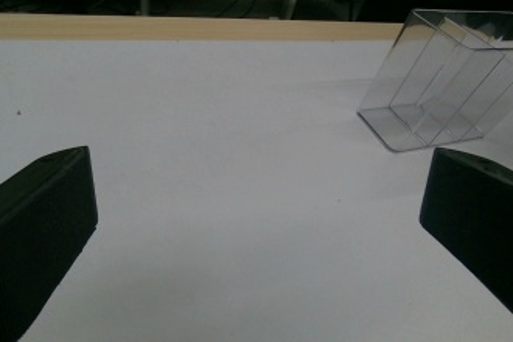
[request] Is the breadth of the organizer smaller than 72 mm?
[reply] Nope.
[request] What's the camera depth reading for the organizer?
[reply] Around 242 mm.
